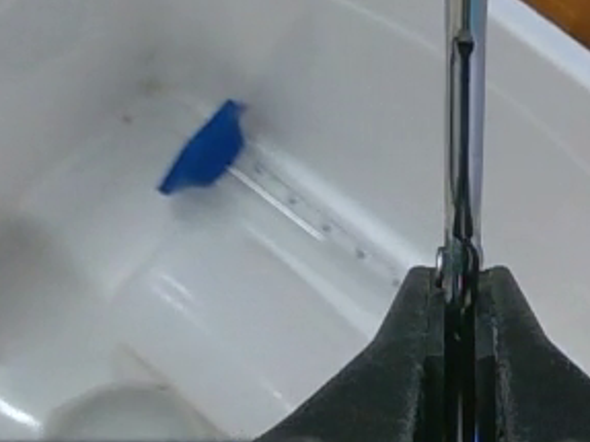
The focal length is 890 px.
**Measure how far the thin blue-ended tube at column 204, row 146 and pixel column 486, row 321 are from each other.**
A straight line from the thin blue-ended tube at column 204, row 146 to pixel column 486, row 321 would be 11.9 in long.

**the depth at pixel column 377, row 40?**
The depth of pixel column 377, row 40 is 13.1 in.

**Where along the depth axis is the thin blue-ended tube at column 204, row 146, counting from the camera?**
The picture puts the thin blue-ended tube at column 204, row 146 at a depth of 15.9 in.

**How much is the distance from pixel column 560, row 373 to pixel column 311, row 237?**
The real-world distance between pixel column 560, row 373 and pixel column 311, row 237 is approximately 13.7 in.

